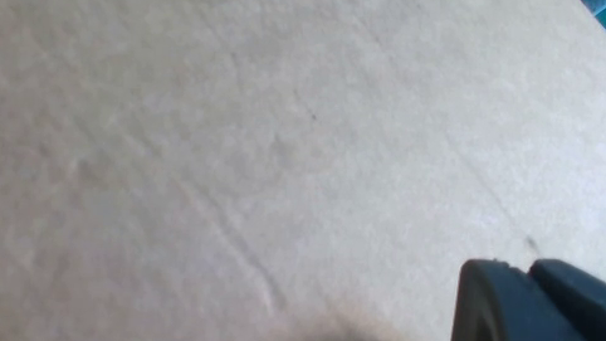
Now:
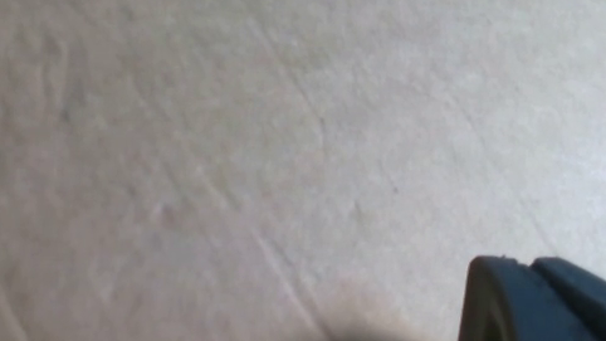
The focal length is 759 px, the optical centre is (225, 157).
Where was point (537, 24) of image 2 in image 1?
[490, 25]
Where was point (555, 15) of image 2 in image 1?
[508, 16]
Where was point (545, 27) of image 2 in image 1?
[498, 28]
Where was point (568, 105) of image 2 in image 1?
[522, 107]
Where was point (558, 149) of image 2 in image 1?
[512, 152]
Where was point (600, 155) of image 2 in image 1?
[553, 158]
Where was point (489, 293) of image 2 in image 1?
on the gripper
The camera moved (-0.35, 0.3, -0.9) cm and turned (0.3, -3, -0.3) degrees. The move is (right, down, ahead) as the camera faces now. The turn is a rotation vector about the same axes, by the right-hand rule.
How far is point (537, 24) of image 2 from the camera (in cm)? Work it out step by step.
Same point in image 1: (490, 25)
Lens distortion: small
Without the rotation = (490, 25) rotated by (-0.3, 3, 0.3) degrees = (536, 28)
Shift in y = 28 - 24 = 4 px, too small to triangulate
Depth ≈ 28.2 cm
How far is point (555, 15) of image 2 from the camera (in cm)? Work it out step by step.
Same point in image 1: (508, 16)
Lens distortion: small
Without the rotation = (508, 16) rotated by (-0.3, 3, 0.3) degrees = (555, 19)
Shift in y = 19 - 15 = 4 px, too small to triangulate
Depth ≈ 29.2 cm
